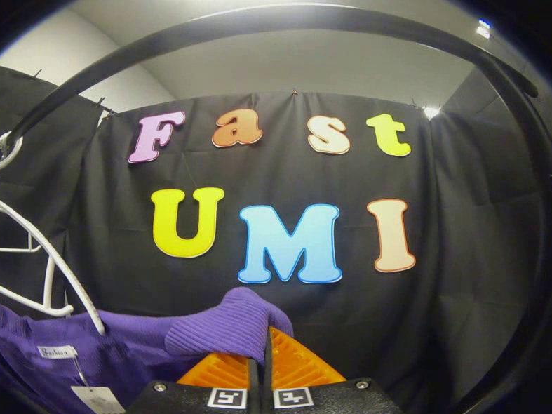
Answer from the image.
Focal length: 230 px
**i need the depth for the spot at 408,244
Report lengths in centimeters.**
75.8 centimeters

**i need the depth for the spot at 197,63
Report lengths in centimeters.**
202.0 centimeters

**i need the depth for the spot at 123,236
Report lengths in centimeters.**
83.3 centimeters

**i need the depth for the spot at 315,382
Report lengths in centimeters.**
6.6 centimeters

**i need the depth for the spot at 346,329
Report lengths in centimeters.**
66.4 centimeters

**i need the depth for the spot at 197,339
Report lengths in centimeters.**
9.5 centimeters

**The spot at 389,95 — depth in centimeters?**
248.3 centimeters

